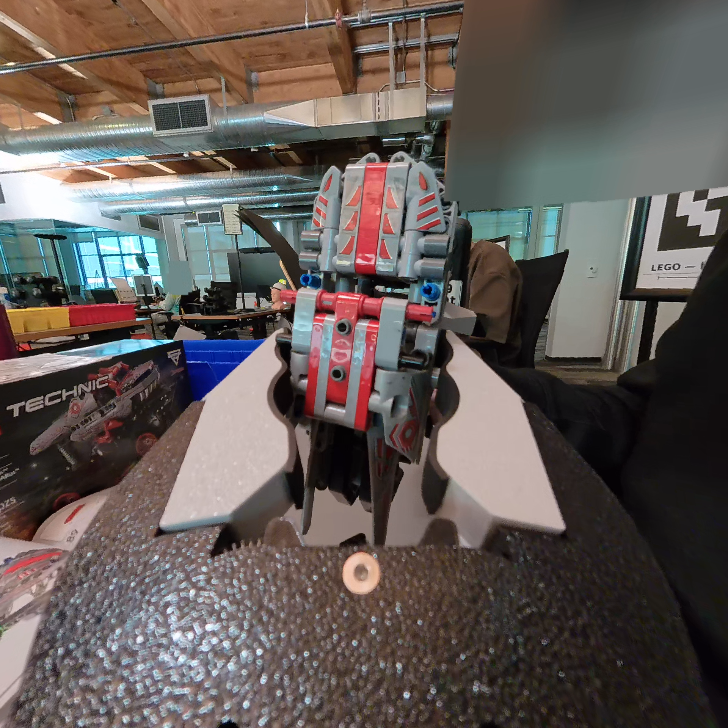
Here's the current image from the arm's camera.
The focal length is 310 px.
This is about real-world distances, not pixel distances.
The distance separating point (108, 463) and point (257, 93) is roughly 4.77 metres.
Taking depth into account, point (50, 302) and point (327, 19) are 2.75 metres apart.
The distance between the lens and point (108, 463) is 0.33 metres.
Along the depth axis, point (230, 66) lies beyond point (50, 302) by 1.31 metres.
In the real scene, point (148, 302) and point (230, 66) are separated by 3.05 metres, point to point.
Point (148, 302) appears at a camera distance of 4.40 metres.
